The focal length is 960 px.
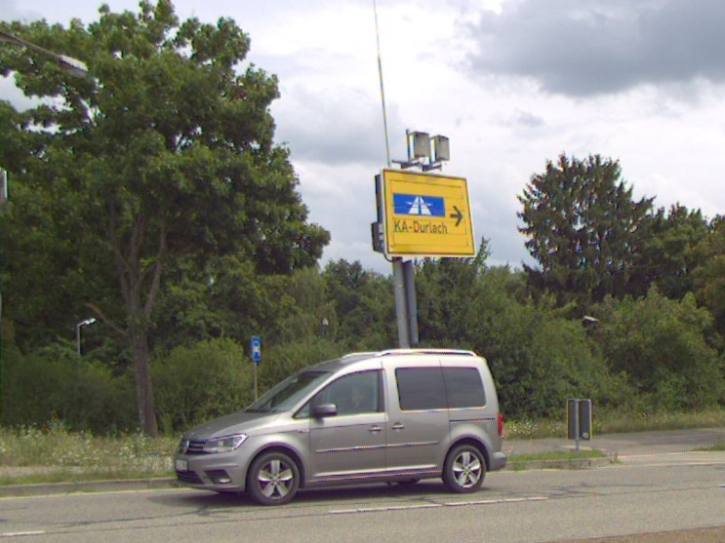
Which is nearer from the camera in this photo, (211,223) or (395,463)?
(395,463)

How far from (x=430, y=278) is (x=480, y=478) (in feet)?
60.1

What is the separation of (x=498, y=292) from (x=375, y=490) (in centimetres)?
2145

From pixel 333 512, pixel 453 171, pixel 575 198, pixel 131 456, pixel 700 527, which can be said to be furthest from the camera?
pixel 575 198

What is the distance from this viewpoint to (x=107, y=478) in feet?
43.6

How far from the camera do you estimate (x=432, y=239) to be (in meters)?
16.7

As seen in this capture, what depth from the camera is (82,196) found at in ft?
90.1

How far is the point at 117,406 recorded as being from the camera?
2897cm

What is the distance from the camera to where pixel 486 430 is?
1258 cm

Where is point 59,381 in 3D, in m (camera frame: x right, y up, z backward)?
(-9.06, -3.21, -29.01)

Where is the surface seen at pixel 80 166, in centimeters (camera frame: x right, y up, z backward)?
(-716, 255, -2508)

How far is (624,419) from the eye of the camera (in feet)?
104

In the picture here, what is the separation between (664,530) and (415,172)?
33.4ft

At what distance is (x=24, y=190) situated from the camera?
2464cm

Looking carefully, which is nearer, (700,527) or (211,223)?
(700,527)

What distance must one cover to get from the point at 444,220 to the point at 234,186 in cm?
936

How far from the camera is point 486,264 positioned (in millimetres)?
33228

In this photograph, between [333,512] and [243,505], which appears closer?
[333,512]

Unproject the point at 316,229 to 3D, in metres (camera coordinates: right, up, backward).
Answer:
(-1.30, 1.14, -27.87)

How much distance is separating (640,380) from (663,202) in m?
32.4

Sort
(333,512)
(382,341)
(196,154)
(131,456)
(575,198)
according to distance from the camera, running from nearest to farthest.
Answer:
(333,512)
(131,456)
(196,154)
(382,341)
(575,198)

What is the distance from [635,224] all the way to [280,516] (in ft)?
187

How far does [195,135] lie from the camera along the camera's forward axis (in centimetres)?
2407
